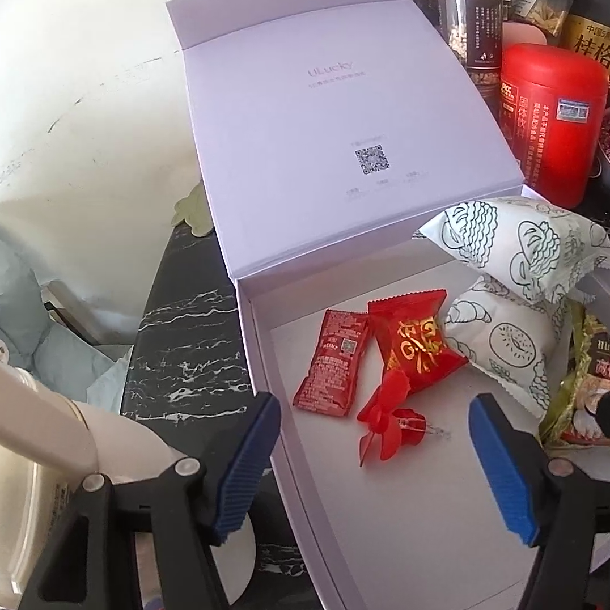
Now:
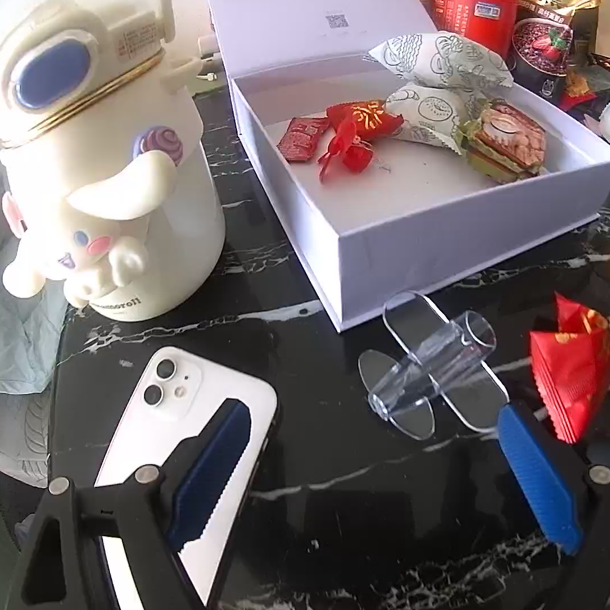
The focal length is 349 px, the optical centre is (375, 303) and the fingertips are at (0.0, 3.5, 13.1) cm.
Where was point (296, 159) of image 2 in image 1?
[329, 412]
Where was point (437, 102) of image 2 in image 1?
[516, 334]
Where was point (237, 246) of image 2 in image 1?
[272, 538]
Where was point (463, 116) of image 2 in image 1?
[549, 355]
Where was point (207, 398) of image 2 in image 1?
out of view
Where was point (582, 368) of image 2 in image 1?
out of view
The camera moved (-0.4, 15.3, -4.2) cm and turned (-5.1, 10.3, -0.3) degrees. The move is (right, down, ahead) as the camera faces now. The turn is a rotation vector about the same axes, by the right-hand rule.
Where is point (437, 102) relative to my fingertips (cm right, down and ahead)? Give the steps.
Match in image 1: (516, 334)
Lens distortion: too large to triangulate
Depth ≈ 23.0 cm
Right of the camera ≈ 4.7 cm
Down from the camera ≈ -15.2 cm
Offset = (right, down, depth) - fingertips = (4.7, -15.2, 23.0) - (0.0, 3.5, 13.1) = (4.7, -18.7, 9.9) cm
Would closing now pinch that exact spot? no
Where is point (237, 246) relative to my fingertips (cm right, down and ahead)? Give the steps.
Match in image 1: (272, 538)
Lens distortion: too large to triangulate
Depth ≈ 19.7 cm
Right of the camera ≈ -8.3 cm
Down from the camera ≈ -3.4 cm
Offset = (right, down, depth) - fingertips = (-8.3, -3.4, 19.7) - (0.0, 3.5, 13.1) = (-8.3, -6.9, 6.6) cm
Would closing now pinch that exact spot? no
